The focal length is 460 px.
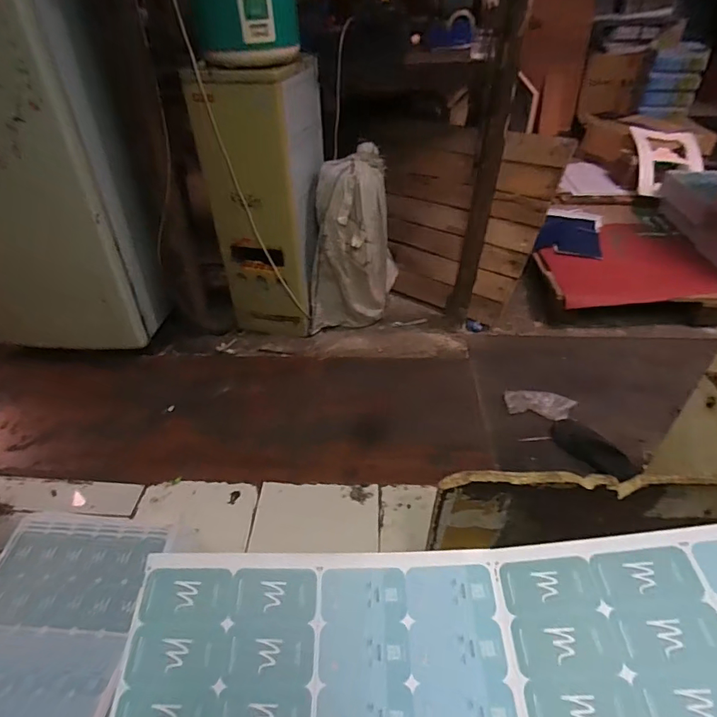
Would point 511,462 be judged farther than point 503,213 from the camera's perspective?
No

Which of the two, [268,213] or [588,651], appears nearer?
[588,651]

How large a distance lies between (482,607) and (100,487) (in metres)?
1.066

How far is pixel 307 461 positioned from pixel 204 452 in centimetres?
29.2

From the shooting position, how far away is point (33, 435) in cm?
131.6

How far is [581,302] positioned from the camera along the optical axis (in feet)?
5.666

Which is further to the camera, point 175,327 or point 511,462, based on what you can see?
point 175,327

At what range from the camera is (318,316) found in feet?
5.484

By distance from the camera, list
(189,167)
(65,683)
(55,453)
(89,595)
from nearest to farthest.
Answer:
(65,683) < (89,595) < (55,453) < (189,167)

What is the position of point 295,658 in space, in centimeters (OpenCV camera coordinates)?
(-6.6, 31.4, 48.1)

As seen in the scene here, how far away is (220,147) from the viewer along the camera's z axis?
1.274 metres

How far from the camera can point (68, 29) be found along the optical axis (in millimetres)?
1109

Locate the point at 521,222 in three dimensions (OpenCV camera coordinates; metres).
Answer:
(0.562, -0.471, 1.588)

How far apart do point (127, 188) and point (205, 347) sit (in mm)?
569

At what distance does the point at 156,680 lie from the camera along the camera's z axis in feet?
1.527

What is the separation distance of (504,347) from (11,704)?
1484mm

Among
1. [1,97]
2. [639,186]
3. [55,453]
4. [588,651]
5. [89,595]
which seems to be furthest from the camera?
[639,186]

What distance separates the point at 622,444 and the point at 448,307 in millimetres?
709

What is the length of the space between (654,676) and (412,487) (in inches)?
30.09

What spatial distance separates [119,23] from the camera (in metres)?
1.147

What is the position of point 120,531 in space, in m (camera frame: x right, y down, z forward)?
(-0.532, 0.387, 1.029)

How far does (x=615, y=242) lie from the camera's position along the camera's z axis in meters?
2.092

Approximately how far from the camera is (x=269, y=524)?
1104mm
